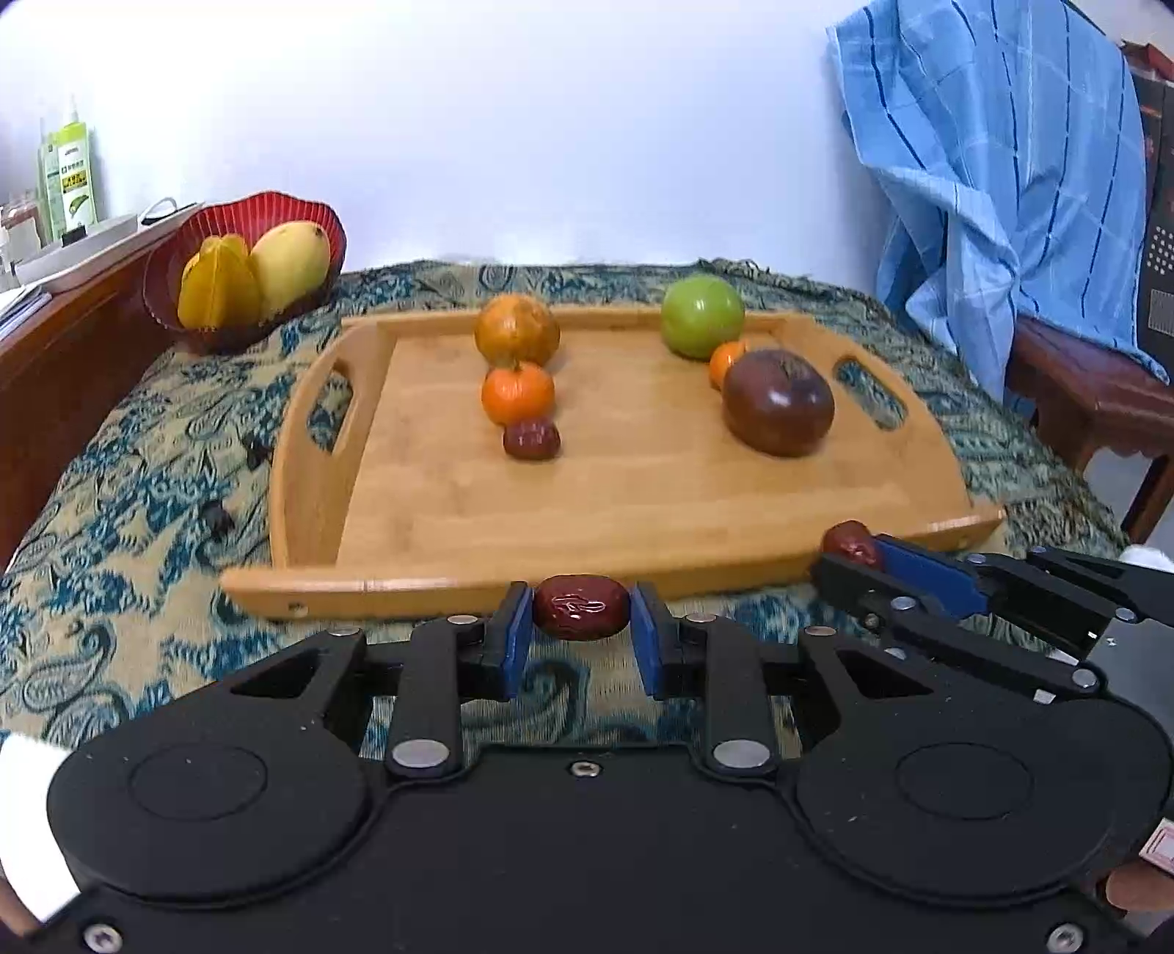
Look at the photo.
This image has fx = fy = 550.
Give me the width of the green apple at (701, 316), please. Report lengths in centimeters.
Close to 5.8 cm.

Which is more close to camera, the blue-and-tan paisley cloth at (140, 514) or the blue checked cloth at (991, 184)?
Looks like the blue-and-tan paisley cloth.

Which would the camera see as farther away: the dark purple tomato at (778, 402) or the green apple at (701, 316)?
The green apple lies farther out.

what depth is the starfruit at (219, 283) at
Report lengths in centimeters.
Somewhere near 35.9 cm.

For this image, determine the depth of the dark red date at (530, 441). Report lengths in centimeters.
I'd estimate 27.0 cm.

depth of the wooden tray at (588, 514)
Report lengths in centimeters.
Depth: 25.1 cm.

